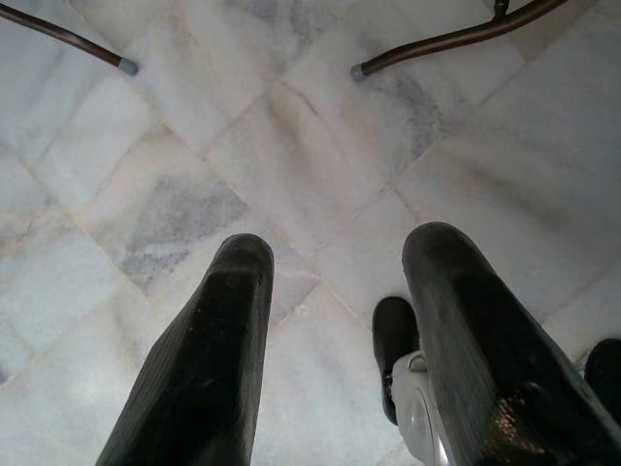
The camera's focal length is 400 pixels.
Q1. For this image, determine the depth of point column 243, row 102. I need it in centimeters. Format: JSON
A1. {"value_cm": 71.2}

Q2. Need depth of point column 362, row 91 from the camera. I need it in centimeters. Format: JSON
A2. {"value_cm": 68.7}

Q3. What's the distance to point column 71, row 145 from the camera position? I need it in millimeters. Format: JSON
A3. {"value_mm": 760}

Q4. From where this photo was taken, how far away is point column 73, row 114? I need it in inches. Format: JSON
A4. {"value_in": 30.2}

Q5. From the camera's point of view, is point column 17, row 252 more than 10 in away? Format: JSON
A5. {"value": true}

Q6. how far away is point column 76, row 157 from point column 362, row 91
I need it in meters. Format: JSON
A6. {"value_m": 0.545}

